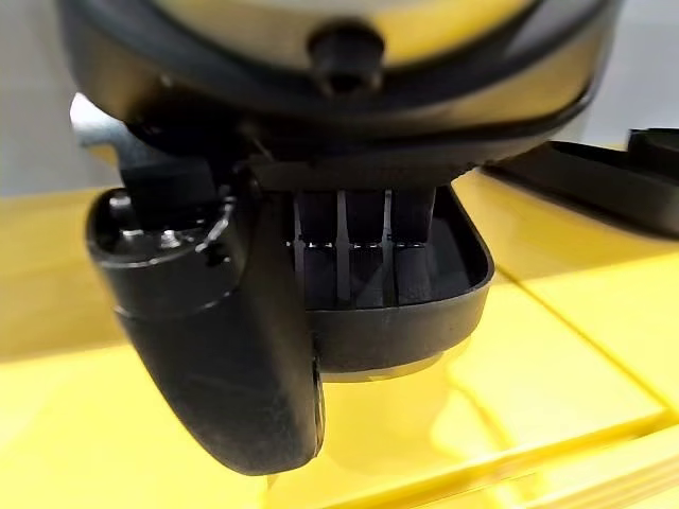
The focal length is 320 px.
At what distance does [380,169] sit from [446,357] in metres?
0.104

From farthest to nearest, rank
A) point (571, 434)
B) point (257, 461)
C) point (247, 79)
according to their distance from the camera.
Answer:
point (571, 434), point (257, 461), point (247, 79)

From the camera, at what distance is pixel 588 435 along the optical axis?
0.115 m

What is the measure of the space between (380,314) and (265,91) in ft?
0.202

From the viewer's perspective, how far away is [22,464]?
0.368 feet

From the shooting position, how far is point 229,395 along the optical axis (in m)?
0.066

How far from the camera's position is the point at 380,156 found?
6.1 centimetres

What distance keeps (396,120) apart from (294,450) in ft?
0.248

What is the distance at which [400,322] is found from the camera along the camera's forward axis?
3.63 inches

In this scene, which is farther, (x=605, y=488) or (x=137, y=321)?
(x=605, y=488)

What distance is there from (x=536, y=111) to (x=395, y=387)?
109 millimetres

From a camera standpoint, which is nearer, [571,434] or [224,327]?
[224,327]

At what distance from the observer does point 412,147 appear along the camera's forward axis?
5.9cm

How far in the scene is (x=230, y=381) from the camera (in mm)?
64

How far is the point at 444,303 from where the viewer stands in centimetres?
9.5

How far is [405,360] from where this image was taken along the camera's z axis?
101 mm

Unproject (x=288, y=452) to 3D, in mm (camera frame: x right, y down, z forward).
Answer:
(-12, 45, 77)

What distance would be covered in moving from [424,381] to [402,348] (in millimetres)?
44

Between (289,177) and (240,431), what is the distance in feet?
0.186

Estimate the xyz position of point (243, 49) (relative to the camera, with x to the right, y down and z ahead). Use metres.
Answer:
(-0.013, -0.031, 0.045)

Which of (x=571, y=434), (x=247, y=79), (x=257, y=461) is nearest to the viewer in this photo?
(x=247, y=79)

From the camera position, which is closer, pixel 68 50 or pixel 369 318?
pixel 68 50

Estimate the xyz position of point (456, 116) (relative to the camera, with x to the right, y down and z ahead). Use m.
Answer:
(0.019, -0.024, 0.051)
